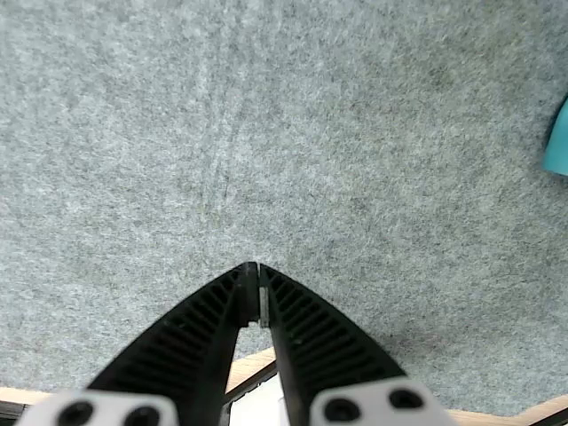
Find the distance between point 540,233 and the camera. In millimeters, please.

224

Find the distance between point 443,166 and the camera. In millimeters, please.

203

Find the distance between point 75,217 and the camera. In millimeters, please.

215

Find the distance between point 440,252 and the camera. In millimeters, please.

229

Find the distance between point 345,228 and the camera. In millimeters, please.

220

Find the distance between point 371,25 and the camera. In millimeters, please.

171

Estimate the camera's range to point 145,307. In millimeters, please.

247

